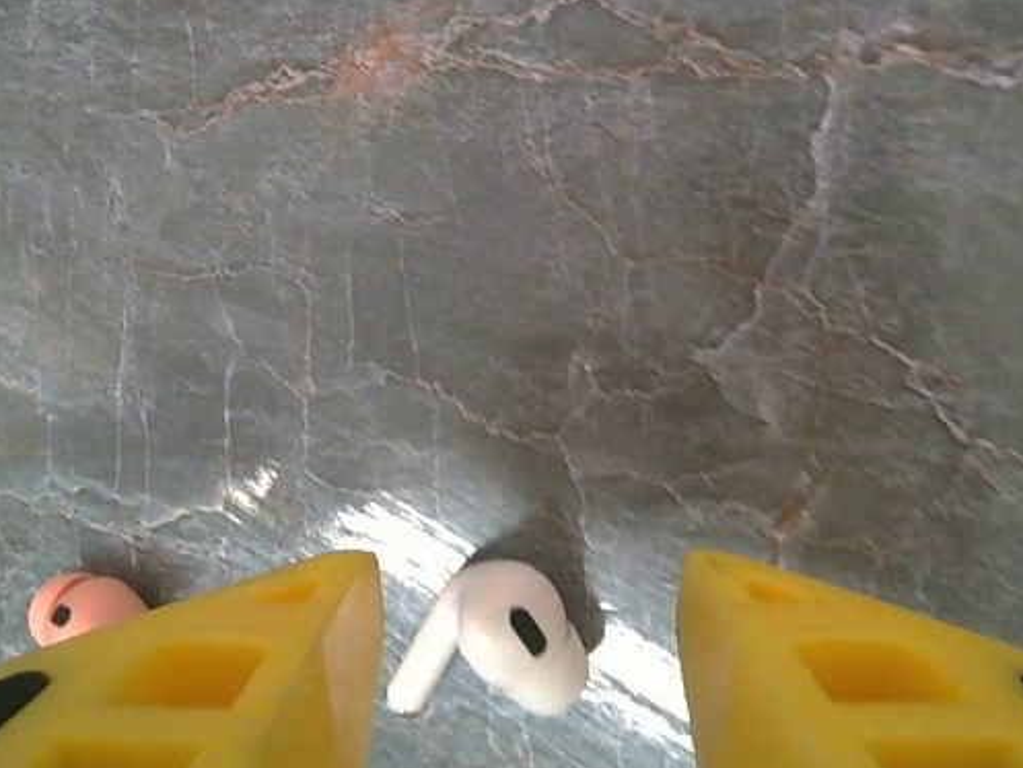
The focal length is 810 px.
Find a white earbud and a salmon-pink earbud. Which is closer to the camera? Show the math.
White earbud: at (499, 610), depth: about 10.8 cm
Salmon-pink earbud: at (73, 604), depth: about 12.9 cm
Depths: 10.8 < 12.9
Closer: white earbud
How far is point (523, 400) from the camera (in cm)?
11.5
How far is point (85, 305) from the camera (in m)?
0.135
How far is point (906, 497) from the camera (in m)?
0.101
